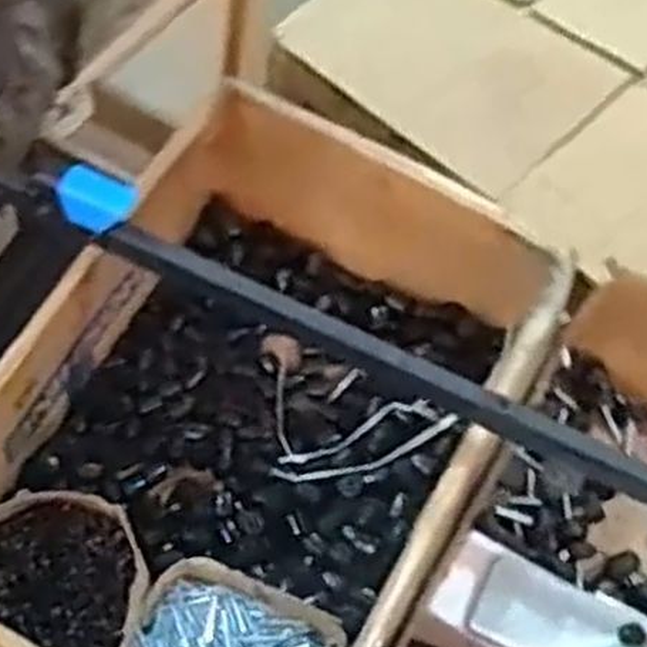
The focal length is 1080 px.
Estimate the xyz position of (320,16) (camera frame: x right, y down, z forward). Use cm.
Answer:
(-1.4, -53.2, 202.6)

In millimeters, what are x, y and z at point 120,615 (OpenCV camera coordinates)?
(-157, 225, 801)

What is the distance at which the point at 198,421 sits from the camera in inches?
38.11

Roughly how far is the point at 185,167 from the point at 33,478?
1.039ft

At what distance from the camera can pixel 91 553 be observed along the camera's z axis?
0.83 meters

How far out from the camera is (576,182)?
1994mm

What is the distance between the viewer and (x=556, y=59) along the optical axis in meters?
2.08

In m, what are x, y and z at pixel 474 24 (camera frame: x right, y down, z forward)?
(0.257, -0.517, 2.069)

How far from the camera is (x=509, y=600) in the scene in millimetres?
868

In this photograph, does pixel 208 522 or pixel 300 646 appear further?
pixel 208 522

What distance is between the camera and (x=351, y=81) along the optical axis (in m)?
1.98

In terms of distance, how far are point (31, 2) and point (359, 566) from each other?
570mm

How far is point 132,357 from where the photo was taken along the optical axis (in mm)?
987

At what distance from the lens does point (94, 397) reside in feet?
3.16

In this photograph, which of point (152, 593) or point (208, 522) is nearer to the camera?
point (152, 593)

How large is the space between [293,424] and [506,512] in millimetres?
199

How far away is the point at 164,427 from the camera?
957mm

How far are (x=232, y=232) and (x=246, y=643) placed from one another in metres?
0.41

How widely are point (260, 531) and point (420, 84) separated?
1.25 meters

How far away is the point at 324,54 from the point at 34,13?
1059 millimetres
